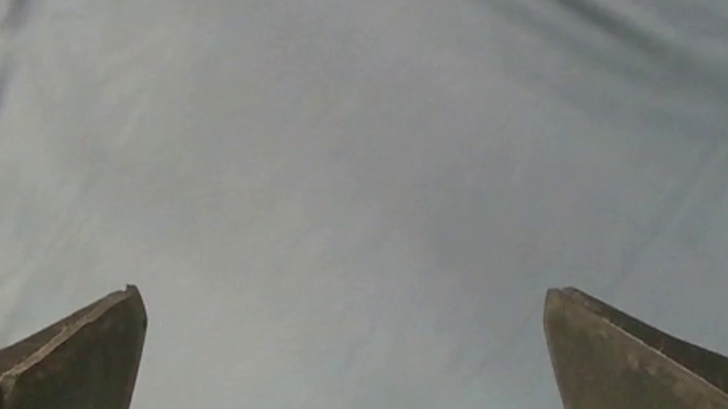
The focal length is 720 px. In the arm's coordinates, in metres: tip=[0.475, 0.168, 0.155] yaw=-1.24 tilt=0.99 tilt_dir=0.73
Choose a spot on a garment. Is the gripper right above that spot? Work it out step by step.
Garment: at (506, 4)
Where the gripper would land: (540, 260)
Offset right in the picture ≈ -0.010 m
Offset up in the picture ≈ 0.102 m
Picture right, in the arm's axes = (cos(yaw), sin(yaw)) = (cos(-1.24), sin(-1.24)) = (0.325, -0.946)
Picture up, in the arm's axes = (-sin(yaw), cos(yaw)) = (0.946, 0.325)
Move = offset right · picture right + offset up · picture up = -0.010 · (0.325, -0.946) + 0.102 · (0.946, 0.325) = (0.093, 0.043) m
Goal = tip + move = (0.475, 0.168) + (0.093, 0.043) = (0.568, 0.211) m
Distance to move = √(0.093² + 0.043²) = 0.102 m
Lined up (within 0.02 m)? 0.102 ≥ 0.02, so no
